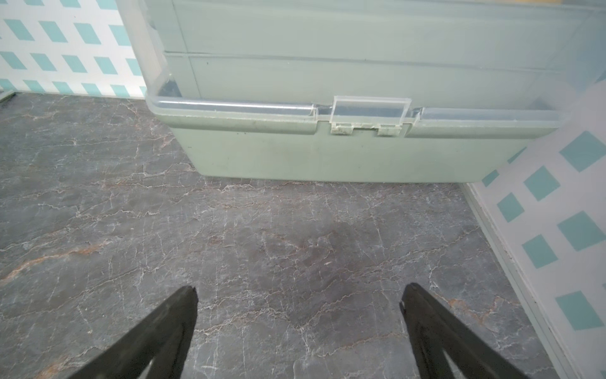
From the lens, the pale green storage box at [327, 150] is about 0.242 m away.
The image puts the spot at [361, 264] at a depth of 0.237 m.
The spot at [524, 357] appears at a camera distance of 0.195 m.
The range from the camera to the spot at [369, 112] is 0.196 m.
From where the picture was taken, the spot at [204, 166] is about 0.274 m away.
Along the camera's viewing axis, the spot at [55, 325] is 0.193 m out.
